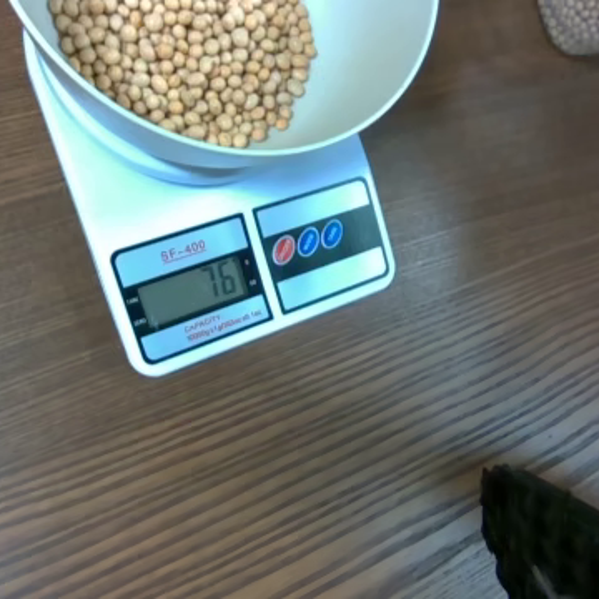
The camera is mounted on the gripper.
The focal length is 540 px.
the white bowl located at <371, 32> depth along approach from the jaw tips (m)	0.192
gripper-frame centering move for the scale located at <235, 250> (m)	left 0.005; down 0.022
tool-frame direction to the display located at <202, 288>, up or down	down
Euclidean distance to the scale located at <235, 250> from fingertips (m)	0.179
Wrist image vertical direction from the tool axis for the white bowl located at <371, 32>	up
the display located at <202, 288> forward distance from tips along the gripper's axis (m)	0.165
